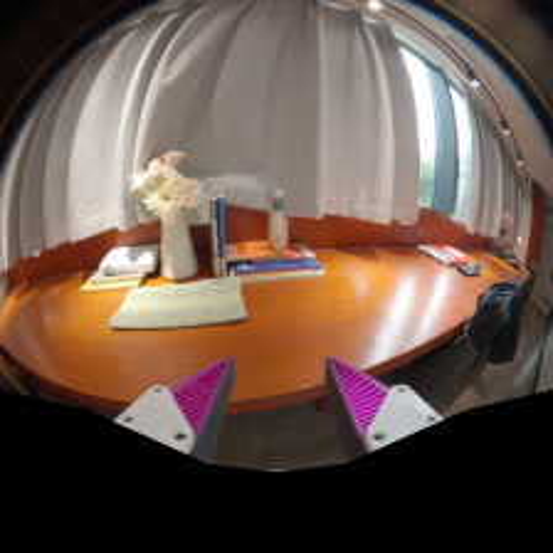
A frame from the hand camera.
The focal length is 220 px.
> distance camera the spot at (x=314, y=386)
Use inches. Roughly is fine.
13
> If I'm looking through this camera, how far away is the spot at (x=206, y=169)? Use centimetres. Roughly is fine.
67
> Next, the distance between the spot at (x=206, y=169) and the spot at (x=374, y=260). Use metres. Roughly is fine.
0.74
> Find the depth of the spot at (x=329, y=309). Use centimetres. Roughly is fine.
52
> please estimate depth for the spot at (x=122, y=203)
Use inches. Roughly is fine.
20
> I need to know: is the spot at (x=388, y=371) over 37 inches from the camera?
No.
